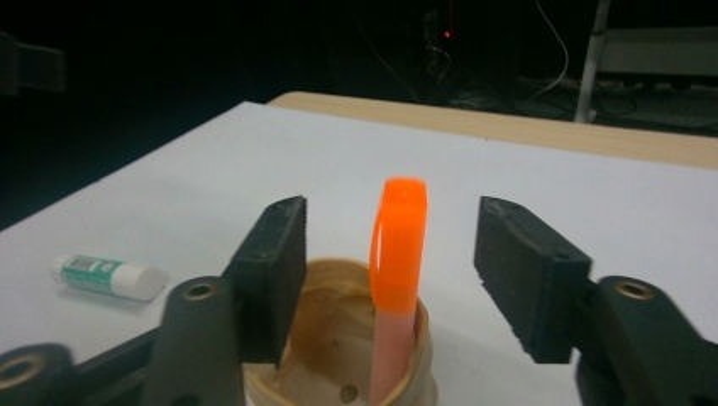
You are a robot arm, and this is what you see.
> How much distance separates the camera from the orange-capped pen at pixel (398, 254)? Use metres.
0.115
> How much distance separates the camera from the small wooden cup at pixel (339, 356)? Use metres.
0.200
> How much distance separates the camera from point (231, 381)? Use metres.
0.055
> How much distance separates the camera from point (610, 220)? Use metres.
0.257
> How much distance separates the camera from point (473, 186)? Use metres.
0.315
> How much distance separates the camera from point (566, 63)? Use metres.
1.539
